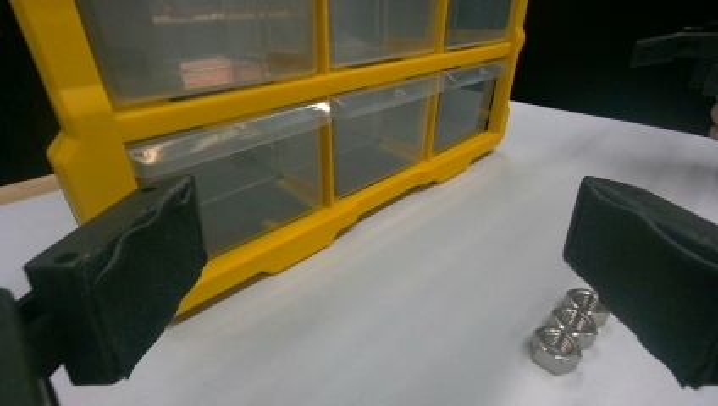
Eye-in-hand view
How far into the scene is point 568,388, counting from the camera (mm)? No need to be exact. Leave out the unit. 177
How far into the scene is point 363,237, counting from the camera (mm)? No need to be exact. Leave out the unit. 284
How far into the scene is point 388,217, counting from the camera (mm)? No need to be exact. Leave out the unit. 311
How far into the scene is point 569,161, counting from the camera (mm)? No need to be exact. Leave out the unit. 418
How far into the scene is point 187,102, counting from the camera (mm)? No need to be exact. Leave out the unit. 173
